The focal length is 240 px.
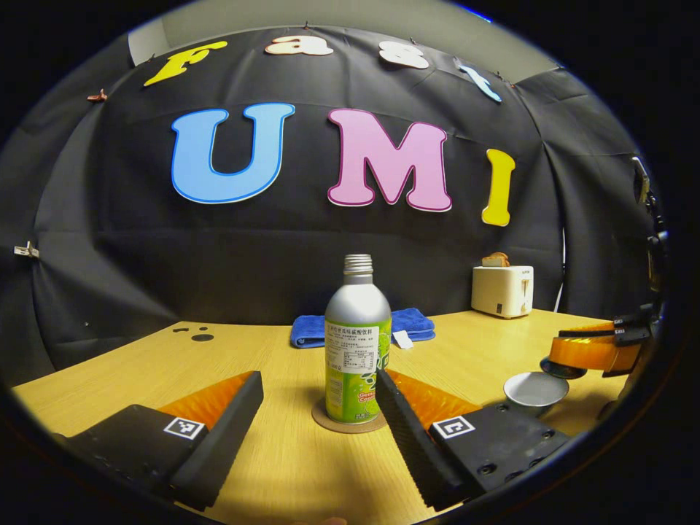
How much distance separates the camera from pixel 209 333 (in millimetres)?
489

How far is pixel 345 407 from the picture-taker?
19.8cm

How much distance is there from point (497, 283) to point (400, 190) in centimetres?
42.3

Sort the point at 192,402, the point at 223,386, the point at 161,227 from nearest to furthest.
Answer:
the point at 192,402 → the point at 223,386 → the point at 161,227

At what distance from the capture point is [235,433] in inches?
2.88

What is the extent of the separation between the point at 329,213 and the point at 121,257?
59.8 centimetres

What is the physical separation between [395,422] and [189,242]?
1.909 ft

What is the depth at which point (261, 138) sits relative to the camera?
1.532ft

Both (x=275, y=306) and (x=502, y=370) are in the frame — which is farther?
(x=275, y=306)

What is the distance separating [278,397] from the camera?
255 millimetres

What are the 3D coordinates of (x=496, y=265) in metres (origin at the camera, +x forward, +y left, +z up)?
(0.649, -0.476, -0.009)

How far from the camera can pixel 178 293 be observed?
48.8cm

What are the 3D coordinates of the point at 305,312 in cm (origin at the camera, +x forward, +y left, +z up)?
(58.5, 11.3, -14.8)

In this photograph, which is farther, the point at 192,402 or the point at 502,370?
the point at 502,370

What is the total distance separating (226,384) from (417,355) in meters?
0.357

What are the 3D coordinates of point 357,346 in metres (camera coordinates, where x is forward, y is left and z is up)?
(0.196, -0.009, -0.085)

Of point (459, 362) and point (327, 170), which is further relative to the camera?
point (327, 170)

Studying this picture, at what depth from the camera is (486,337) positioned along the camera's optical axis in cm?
44.7

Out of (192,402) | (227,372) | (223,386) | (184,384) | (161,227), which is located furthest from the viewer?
(161,227)

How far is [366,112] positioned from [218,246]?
0.563 m

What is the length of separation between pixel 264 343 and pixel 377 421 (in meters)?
0.344

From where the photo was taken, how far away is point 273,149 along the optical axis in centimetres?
47.9

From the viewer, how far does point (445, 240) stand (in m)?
0.635
